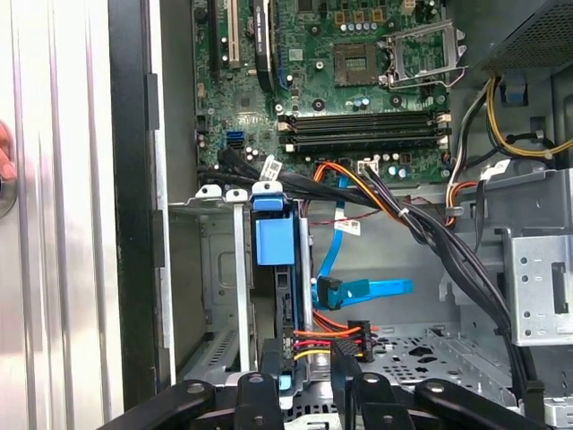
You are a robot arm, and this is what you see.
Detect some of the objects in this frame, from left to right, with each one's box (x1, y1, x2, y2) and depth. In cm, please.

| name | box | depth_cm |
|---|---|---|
| green motherboard | [194, 0, 449, 185] | 34.9 |
| black cable bundle | [201, 150, 536, 399] | 24.5 |
| yellow cable | [486, 78, 573, 158] | 32.5 |

